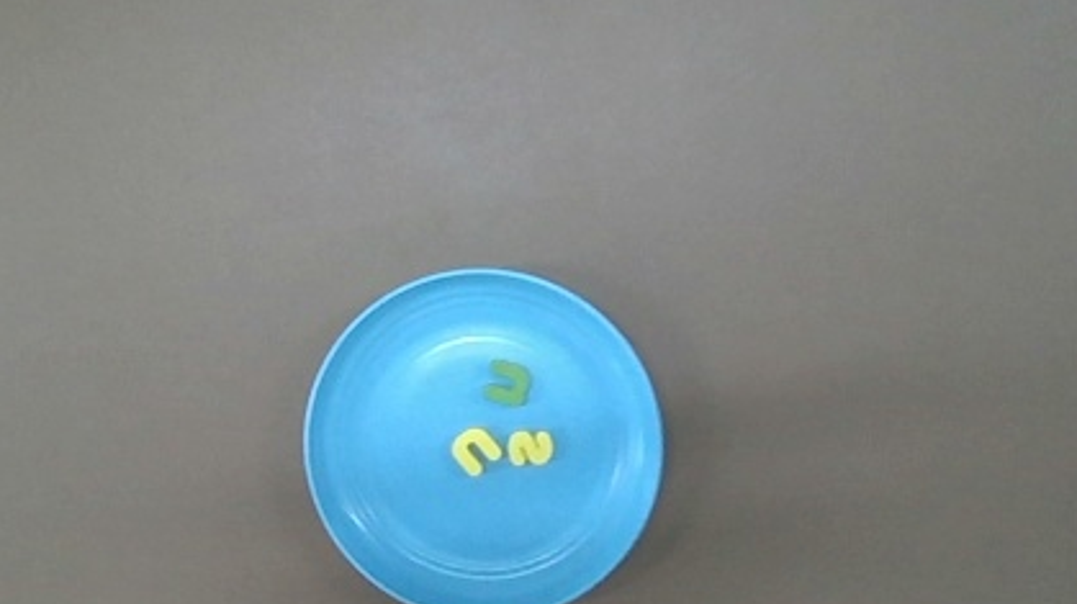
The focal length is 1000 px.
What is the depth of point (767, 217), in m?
0.550
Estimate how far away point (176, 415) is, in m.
0.590
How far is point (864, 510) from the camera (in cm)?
55.6
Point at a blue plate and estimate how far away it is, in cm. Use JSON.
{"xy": [481, 412], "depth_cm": 56.9}
